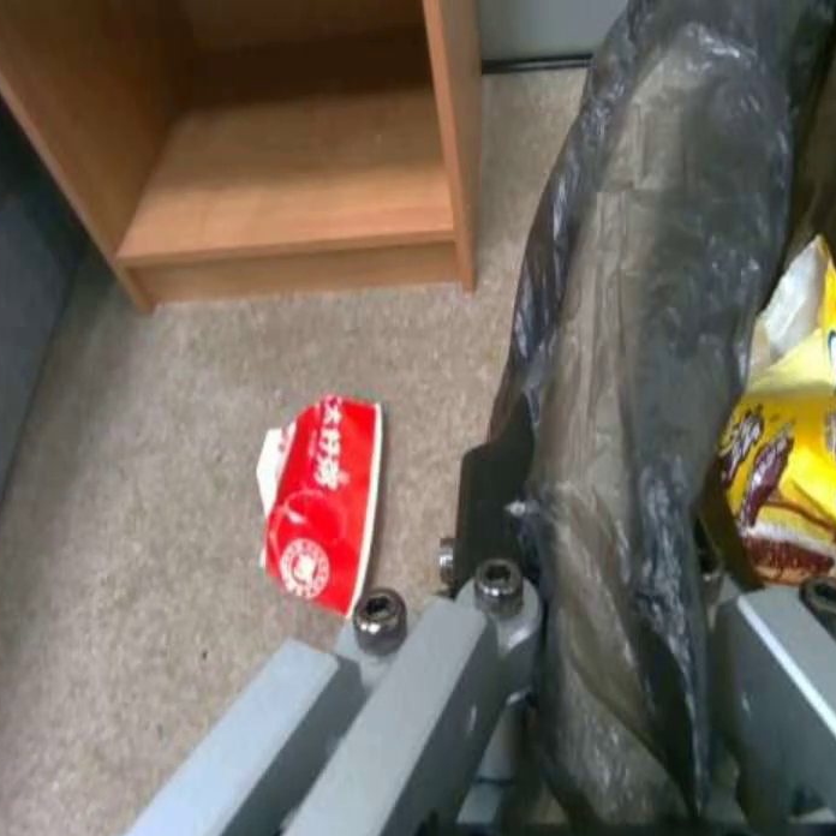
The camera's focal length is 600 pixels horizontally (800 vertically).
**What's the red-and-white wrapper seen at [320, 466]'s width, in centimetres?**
Roughly 10.0 centimetres.

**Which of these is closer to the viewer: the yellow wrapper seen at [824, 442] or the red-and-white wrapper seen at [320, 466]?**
The yellow wrapper.

